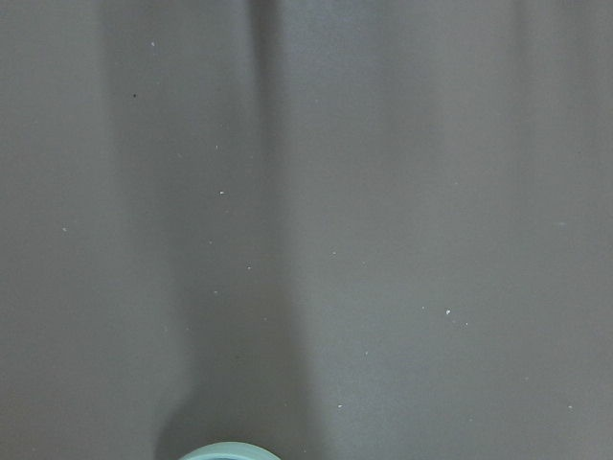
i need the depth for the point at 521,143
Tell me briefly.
Measured from the camera, the point at 521,143 is 34.2 cm away.

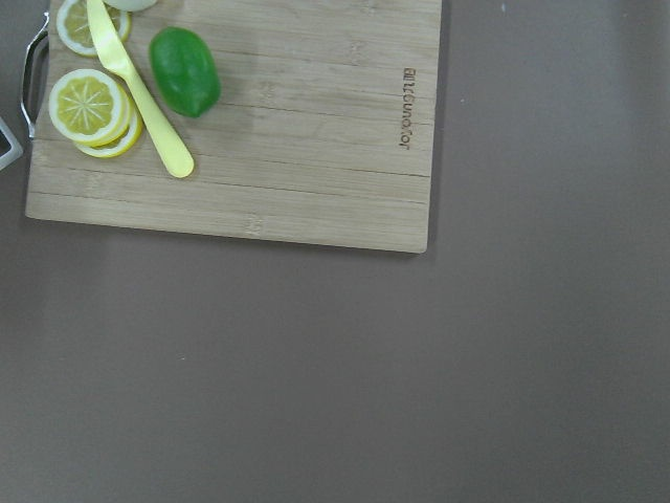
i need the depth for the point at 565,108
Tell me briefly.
Measured from the camera, the point at 565,108 is 43.3 cm away.

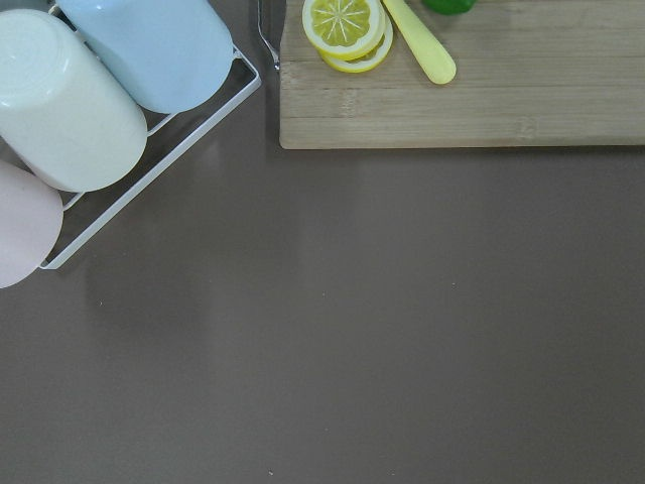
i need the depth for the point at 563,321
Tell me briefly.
Measured from the camera, the point at 563,321 is 35.9 cm away.

